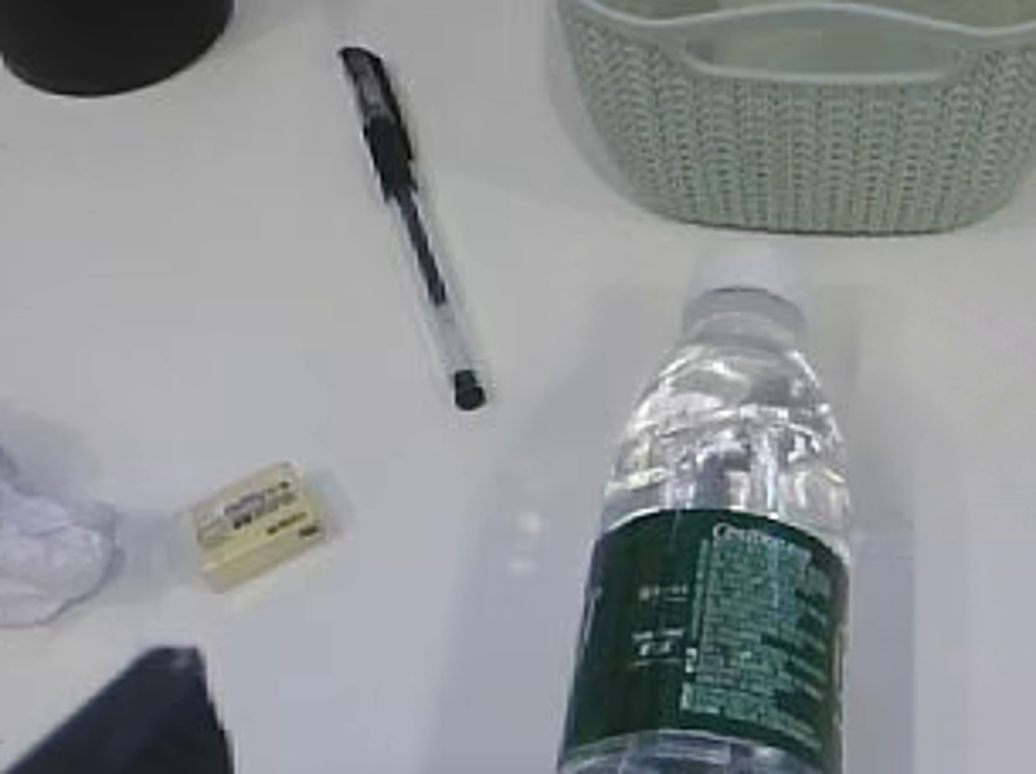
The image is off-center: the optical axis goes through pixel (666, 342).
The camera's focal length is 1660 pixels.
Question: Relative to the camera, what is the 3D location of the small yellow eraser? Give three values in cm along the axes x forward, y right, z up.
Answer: [42.9, -10.3, -4.6]

